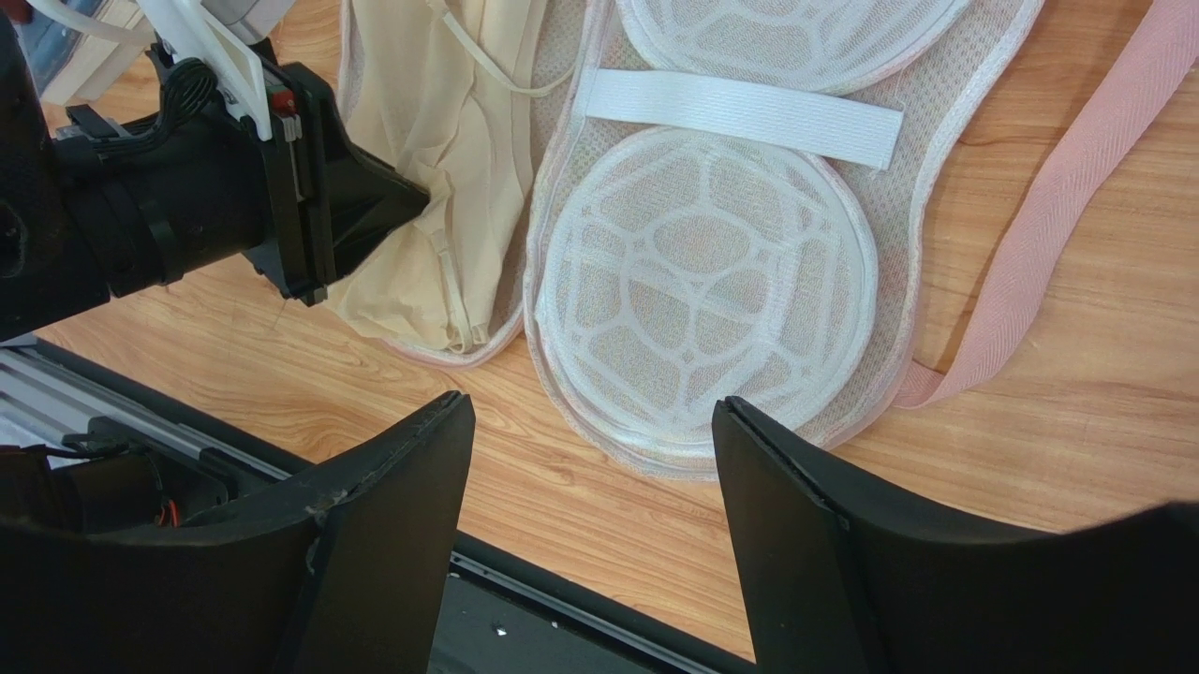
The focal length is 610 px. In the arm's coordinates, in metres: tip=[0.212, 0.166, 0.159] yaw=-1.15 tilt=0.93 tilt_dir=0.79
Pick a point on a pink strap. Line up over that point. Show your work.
Pink strap: at (1155, 62)
Spot straight below the gripper: (730, 361)
Error right in the picture ≈ 0.144 m
Error up in the picture ≈ 0.104 m
Picture right, in the arm's axes = (cos(yaw), sin(yaw)) = (cos(-1.15), sin(-1.15)) = (0.408, -0.913)
Picture up, in the arm's axes = (-sin(yaw), cos(yaw)) = (0.913, 0.408)
Move = error right * picture right + error up * picture up = 0.144 * (0.408, -0.913) + 0.104 * (0.913, 0.408) = (0.154, -0.089) m
Goal = tip + move = (0.212, 0.166) + (0.154, -0.089) = (0.366, 0.077) m
Distance to move = sqrt(0.154^2 + (-0.089)^2) = 0.178 m
Lined up to begin with (within 0.02 m)? 0.178 >= 0.02, so no
